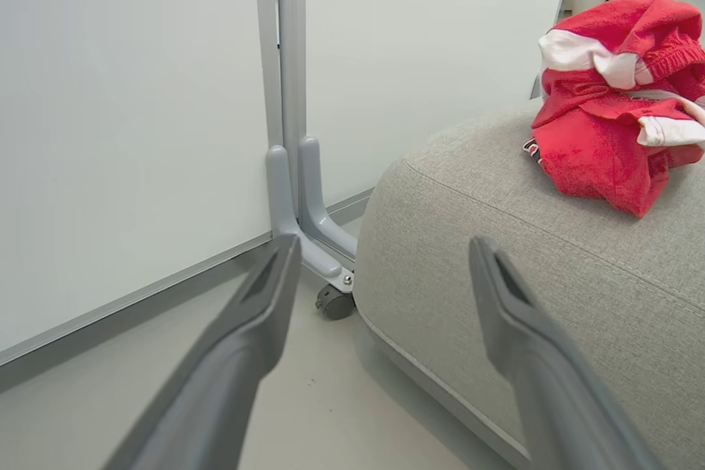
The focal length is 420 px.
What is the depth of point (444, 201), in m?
0.417
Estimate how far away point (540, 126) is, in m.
0.419
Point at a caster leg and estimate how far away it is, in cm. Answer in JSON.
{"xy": [335, 305], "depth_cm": 68.2}
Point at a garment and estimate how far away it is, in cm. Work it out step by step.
Position in the image: (610, 103)
Endpoints: (542, 168), (699, 37)
Span in pixels = √((699 - 542)² + (168 - 37)²) = 204 px
Physical span ≈ 16.4 cm
Depth = focal length · physical span / span in pixels = 420 · 16.4 / 204 = 33.8 cm
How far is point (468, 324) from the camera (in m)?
0.405
